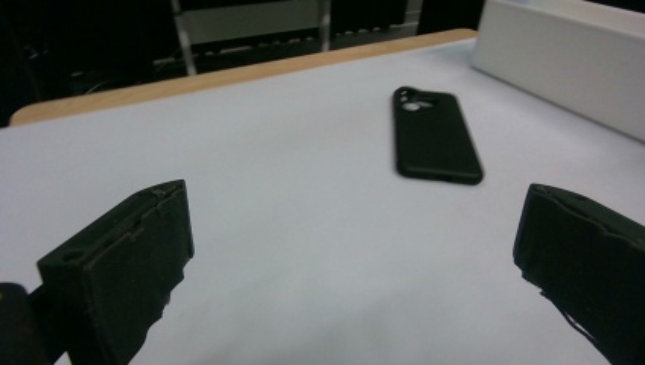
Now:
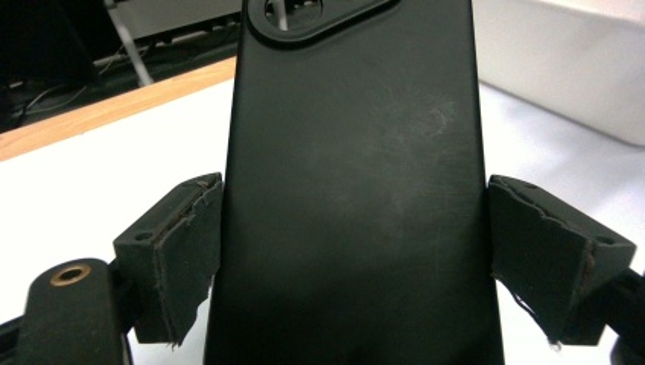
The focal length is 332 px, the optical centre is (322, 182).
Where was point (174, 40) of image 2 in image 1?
[222, 51]
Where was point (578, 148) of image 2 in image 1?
[612, 147]
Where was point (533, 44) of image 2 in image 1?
[577, 60]
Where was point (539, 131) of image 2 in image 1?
[578, 132]
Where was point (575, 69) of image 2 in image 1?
[614, 82]
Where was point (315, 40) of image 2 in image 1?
moved
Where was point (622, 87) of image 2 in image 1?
out of view
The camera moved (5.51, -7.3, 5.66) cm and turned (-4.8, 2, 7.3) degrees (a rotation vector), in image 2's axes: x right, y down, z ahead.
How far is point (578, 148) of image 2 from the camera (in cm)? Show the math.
Match in image 1: (612, 147)
Lens distortion: small
With the camera's turn undone = (612, 147) rotated by (4.8, -2, -7.3) degrees = (588, 84)
Shift in y = 84 - 148 = -64 px
Pixels from centre = 84 - 182 = -98 px
Depth = (focal length * move down - pixels from centre * move ahead) / shift = (332 * (-7.3) - (-98) * 5.66) / (-64) = (-2423.6 - (-554.68)) / (-64) = -1868.92 / (-64) = 29.2 cm
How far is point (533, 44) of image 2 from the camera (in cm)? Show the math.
Match in image 1: (577, 60)
Lens distortion: small
With the camera's turn undone = (577, 60) rotated by (4.8, -2, -7.3) degrees = (549, -1)
Shift in y = -1 - 44 = -45 px
Pixels from centre = -1 - 182 = -183 px
Depth = (focal length * move down - pixels from centre * move ahead) / shift = (332 * (-7.3) - (-183) * 5.66) / (-45) = (-2423.6 - (-1035.78)) / (-45) = -1387.82 / (-45) = 30.8 cm
